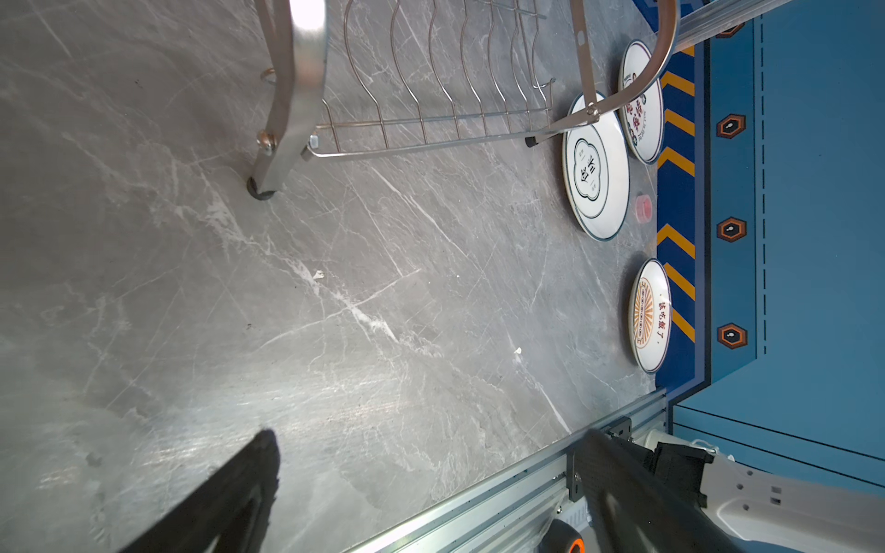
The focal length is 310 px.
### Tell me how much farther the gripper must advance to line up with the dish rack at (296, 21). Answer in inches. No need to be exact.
2

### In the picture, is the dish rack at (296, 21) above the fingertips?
yes

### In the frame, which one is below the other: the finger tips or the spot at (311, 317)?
the finger tips

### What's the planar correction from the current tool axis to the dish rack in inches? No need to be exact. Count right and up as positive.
-1, 4

